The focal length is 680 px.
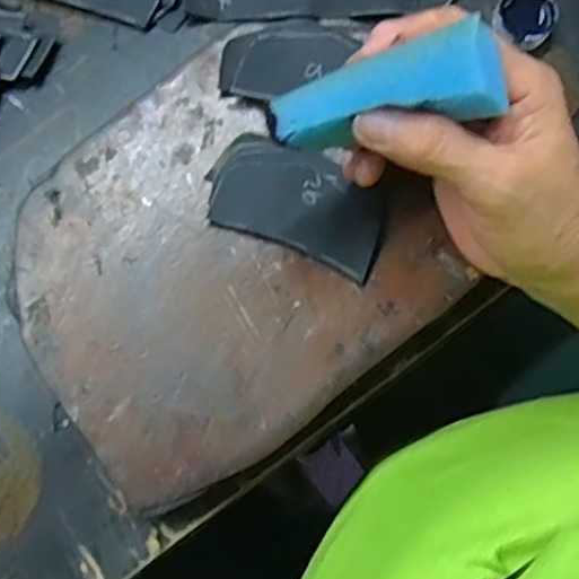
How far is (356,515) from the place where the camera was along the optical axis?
352 millimetres

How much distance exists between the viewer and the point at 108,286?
0.32m

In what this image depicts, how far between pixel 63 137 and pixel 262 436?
7.39 inches

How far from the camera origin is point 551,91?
26.1 cm

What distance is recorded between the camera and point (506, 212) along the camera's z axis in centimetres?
25.4

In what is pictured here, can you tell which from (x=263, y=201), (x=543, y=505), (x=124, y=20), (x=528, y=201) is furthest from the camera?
(x=124, y=20)

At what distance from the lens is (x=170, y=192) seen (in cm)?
33.0

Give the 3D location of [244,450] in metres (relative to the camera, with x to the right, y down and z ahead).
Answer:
(-0.020, 0.072, 0.305)

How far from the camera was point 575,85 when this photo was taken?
1.169 feet

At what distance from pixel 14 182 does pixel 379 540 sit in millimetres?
254

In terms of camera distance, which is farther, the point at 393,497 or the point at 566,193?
the point at 393,497

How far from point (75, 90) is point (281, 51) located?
116 millimetres

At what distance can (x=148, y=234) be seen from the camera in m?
0.33

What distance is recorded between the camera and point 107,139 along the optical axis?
33.4 cm

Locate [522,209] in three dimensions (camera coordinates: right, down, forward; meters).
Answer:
(0.085, -0.029, 0.253)

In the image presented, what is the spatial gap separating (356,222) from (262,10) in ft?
0.44

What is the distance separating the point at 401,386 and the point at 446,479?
149mm

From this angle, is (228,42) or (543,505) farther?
(228,42)

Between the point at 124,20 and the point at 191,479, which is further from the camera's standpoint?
the point at 124,20

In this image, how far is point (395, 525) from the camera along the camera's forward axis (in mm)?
322

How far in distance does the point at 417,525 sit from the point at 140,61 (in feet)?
0.90

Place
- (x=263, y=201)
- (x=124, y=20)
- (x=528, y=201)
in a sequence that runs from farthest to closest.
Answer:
(x=124, y=20)
(x=263, y=201)
(x=528, y=201)

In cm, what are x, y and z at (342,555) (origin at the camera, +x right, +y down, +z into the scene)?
(2.6, 13.0, 33.7)
